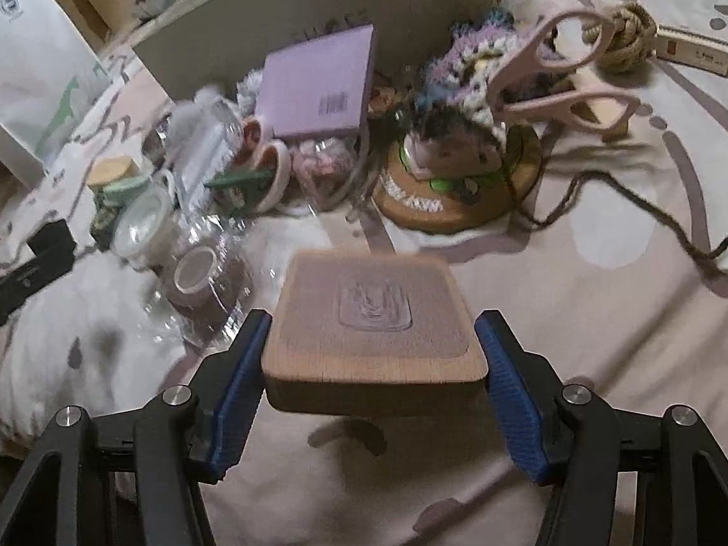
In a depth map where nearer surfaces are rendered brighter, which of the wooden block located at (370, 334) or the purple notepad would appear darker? the purple notepad
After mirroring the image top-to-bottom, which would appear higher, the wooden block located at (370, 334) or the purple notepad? the wooden block
